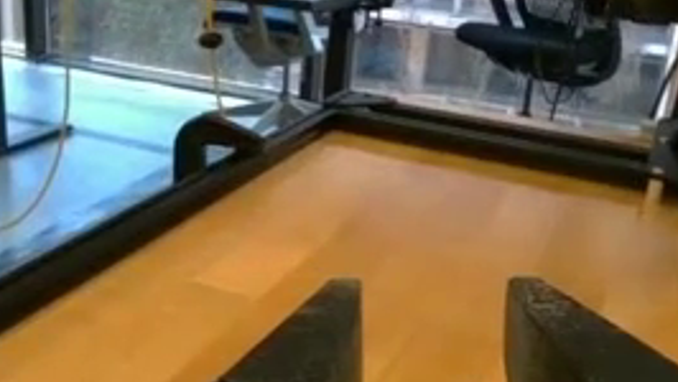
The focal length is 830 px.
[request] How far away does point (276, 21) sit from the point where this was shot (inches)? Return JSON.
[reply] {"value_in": 100.5}
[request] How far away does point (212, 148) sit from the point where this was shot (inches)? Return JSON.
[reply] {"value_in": 28.2}
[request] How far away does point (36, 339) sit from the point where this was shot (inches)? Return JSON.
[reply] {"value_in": 17.5}
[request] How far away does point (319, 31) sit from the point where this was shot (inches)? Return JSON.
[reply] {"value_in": 100.2}
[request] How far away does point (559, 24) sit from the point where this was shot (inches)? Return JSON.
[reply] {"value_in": 116.2}
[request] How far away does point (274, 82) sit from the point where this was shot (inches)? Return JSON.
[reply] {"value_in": 122.3}
